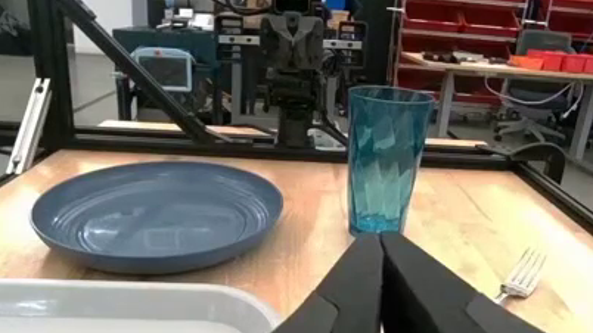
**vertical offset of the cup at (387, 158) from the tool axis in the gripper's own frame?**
10.1 cm down.

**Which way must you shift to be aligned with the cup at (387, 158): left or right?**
Right.

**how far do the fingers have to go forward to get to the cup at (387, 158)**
Approx. 35.2 cm.

